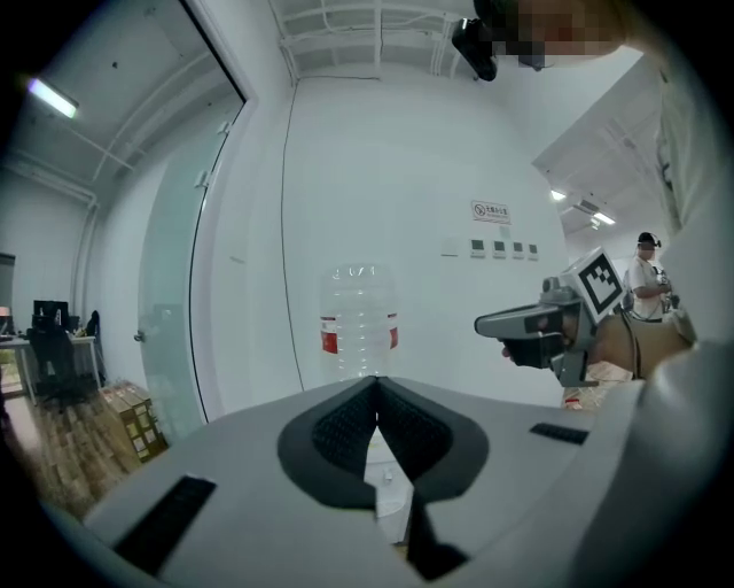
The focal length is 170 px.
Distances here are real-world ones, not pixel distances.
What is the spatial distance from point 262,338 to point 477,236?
3.855ft

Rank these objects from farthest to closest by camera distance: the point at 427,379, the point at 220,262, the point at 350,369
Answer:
the point at 427,379 > the point at 220,262 > the point at 350,369

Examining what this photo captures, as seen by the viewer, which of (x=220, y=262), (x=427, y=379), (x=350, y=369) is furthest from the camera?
(x=427, y=379)

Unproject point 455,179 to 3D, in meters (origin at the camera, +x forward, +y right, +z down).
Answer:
(0.778, 0.472, -0.616)

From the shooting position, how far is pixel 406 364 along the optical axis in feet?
2.425

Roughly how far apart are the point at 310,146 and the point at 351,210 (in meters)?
0.524

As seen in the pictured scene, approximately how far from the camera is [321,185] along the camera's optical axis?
0.778 meters

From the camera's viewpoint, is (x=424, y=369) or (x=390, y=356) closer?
(x=390, y=356)

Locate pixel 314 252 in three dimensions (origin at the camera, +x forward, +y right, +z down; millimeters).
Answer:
(761, -245, -191)

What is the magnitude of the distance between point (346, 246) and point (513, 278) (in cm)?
86.7

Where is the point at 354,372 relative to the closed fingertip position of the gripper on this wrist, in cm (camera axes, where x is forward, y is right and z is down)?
(35.2, -4.6, 16.9)

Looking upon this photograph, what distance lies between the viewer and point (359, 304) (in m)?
0.451

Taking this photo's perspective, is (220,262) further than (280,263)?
No

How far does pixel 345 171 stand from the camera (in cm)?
78.2

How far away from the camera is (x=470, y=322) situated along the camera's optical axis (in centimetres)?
74.7

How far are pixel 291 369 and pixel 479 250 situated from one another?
3.522 ft

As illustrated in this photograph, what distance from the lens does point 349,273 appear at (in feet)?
1.504

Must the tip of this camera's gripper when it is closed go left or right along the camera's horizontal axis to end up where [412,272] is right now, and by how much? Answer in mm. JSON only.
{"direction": "right", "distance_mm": 189}

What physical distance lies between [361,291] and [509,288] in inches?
31.73

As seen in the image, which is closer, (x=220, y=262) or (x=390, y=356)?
(x=390, y=356)

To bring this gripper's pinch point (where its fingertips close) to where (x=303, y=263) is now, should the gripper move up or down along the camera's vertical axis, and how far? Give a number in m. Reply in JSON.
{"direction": "up", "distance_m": 0.192}

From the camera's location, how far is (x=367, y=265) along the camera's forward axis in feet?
1.551

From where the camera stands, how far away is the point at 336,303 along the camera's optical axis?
45.8 centimetres

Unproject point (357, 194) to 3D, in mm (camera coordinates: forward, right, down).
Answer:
(775, -54, -483)

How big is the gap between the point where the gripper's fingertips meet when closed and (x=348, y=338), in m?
0.350

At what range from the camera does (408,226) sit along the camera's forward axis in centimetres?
76.7

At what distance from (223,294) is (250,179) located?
62.6cm
